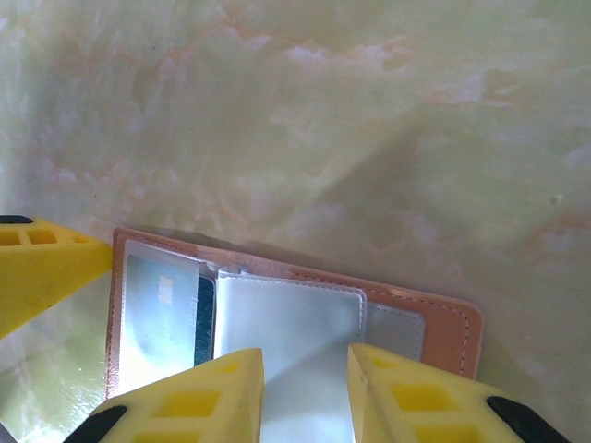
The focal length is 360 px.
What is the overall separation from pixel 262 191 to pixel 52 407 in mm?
207

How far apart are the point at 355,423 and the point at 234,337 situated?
5.7 cm

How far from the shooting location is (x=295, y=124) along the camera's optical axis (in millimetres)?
122

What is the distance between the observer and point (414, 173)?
0.339 ft

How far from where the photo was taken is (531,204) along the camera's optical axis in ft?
0.293

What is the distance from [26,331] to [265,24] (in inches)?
9.48

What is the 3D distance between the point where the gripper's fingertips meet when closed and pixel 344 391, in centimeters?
2.8

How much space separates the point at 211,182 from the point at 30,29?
16.8 centimetres

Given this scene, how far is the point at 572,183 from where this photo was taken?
0.085 m

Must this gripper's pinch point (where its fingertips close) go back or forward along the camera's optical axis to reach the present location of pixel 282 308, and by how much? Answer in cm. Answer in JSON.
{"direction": "forward", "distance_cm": 2.7}

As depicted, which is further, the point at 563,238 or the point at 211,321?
the point at 211,321

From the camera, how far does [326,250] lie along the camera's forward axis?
0.389 feet

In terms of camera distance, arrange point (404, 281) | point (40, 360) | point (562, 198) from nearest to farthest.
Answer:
point (562, 198), point (404, 281), point (40, 360)

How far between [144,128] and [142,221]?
0.137ft

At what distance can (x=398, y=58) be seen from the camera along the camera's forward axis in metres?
0.104

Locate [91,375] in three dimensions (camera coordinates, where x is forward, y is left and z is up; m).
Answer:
(0.194, 0.112, -0.083)

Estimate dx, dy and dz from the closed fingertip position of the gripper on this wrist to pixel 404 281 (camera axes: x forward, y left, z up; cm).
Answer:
(1.3, -3.0, 1.9)

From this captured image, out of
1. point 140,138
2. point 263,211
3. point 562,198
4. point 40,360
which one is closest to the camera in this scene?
point 562,198

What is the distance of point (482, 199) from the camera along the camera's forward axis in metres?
0.095

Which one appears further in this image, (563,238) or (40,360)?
(40,360)

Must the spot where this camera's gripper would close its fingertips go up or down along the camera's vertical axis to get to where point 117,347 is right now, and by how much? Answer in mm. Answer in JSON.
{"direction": "down", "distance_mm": 25}

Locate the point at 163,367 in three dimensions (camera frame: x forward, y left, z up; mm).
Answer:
(154, 58, -63)

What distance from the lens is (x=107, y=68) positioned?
0.173 m

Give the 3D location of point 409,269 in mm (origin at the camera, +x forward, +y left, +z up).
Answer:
(105, -33, -14)

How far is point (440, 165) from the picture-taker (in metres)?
0.100

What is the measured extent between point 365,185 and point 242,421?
0.072 meters

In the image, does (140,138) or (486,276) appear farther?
(140,138)
